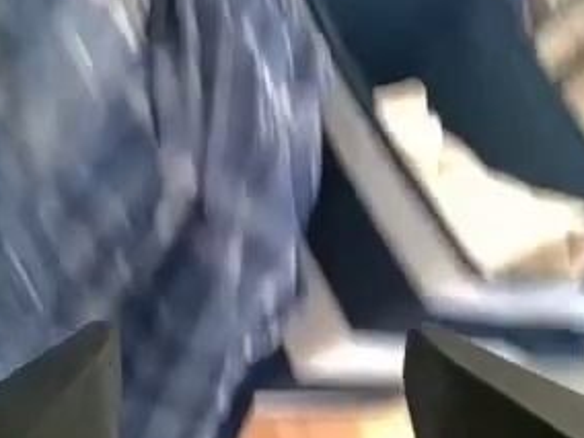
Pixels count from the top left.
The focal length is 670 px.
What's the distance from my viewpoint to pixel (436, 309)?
approx. 38.5 centimeters
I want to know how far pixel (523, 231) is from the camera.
approx. 50.3 centimeters
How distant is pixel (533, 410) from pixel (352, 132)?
approx. 35.3 centimeters
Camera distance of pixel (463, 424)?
approx. 9.0 centimeters
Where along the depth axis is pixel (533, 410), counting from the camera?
approx. 7.7 centimeters
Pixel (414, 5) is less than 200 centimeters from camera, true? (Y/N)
Y
